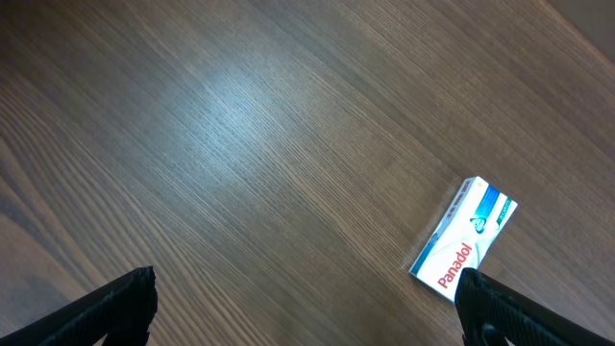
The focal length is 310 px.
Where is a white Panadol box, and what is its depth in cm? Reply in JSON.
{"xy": [481, 208], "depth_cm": 30.9}
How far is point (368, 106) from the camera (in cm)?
34.5
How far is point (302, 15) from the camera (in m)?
0.35
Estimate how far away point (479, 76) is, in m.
0.36
